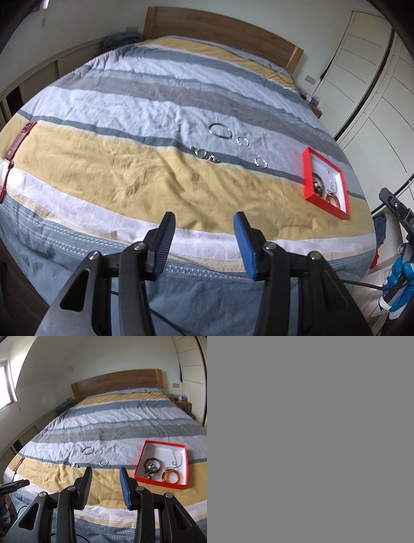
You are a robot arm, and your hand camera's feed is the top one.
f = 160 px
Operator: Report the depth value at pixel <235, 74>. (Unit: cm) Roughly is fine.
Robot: approx. 91 centimeters
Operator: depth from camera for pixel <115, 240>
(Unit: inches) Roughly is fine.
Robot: approx. 8 inches
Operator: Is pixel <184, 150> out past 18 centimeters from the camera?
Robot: yes
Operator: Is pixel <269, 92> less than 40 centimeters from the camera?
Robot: no
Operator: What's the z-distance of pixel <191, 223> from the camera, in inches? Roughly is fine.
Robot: approx. 10 inches
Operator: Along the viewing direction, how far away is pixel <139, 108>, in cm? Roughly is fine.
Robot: approx. 41 centimeters
